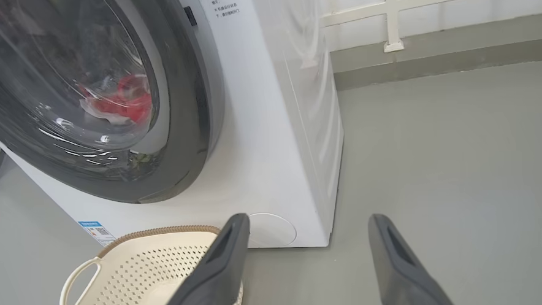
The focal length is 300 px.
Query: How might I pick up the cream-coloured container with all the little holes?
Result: Grip it by its looped handle or its rim and lift it gently, keeping it level.
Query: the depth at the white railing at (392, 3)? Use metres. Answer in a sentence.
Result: The camera's distance to the white railing at (392, 3) comes out to 0.963 m.
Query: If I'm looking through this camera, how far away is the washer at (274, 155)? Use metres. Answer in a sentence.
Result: The z-distance from the camera to the washer at (274, 155) is 0.443 m.
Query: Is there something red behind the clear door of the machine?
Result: Yes, there is.
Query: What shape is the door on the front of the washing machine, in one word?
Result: Round
